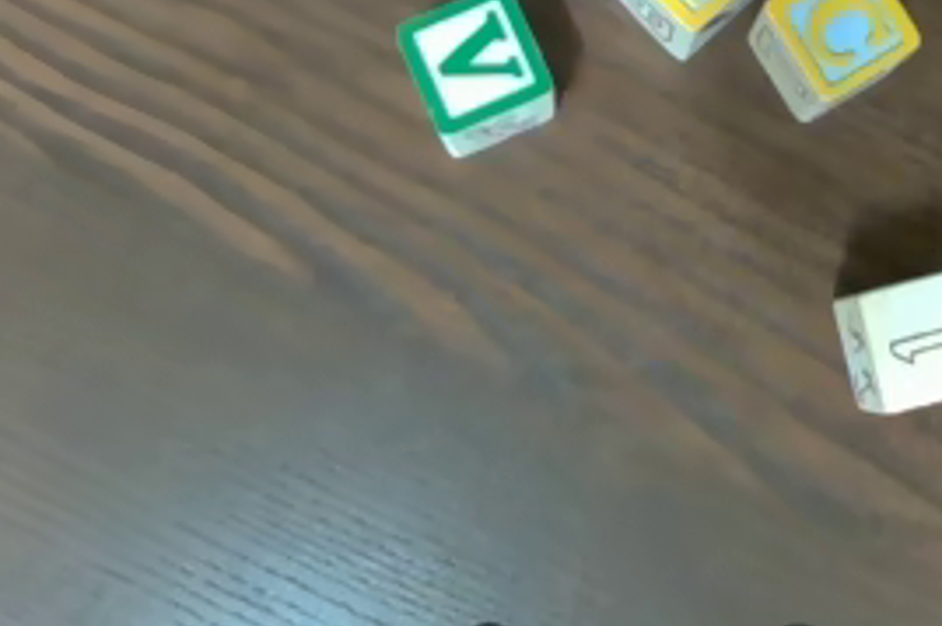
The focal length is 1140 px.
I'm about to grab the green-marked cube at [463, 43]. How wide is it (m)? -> approximately 0.030 m
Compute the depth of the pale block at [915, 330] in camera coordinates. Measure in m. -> approximately 0.277 m
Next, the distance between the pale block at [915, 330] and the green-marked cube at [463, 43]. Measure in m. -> approximately 0.130 m
